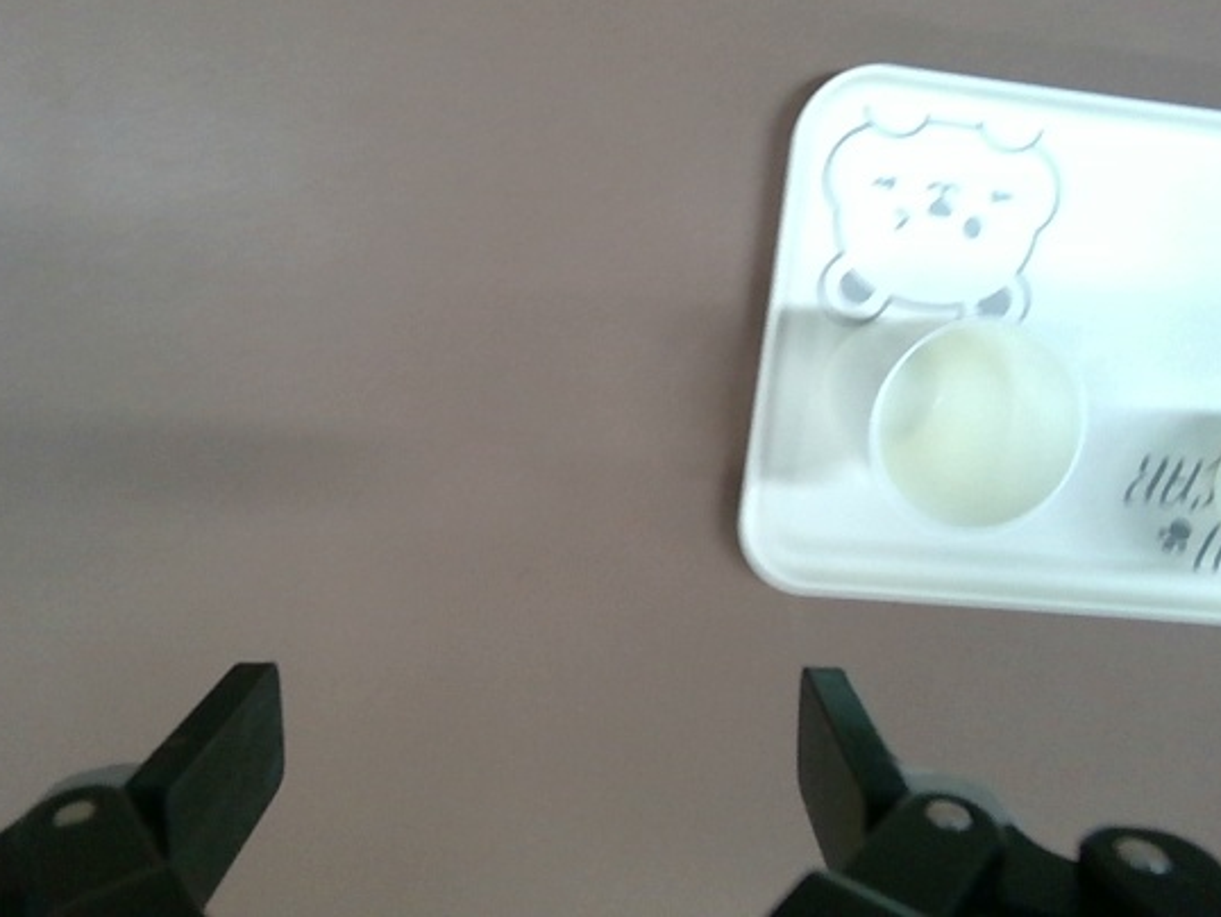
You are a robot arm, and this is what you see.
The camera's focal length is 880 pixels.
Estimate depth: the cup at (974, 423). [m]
0.371 meters
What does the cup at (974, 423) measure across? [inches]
3.6 inches
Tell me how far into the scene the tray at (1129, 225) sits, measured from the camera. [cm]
37.0 centimeters
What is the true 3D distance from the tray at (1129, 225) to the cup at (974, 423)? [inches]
4.2 inches
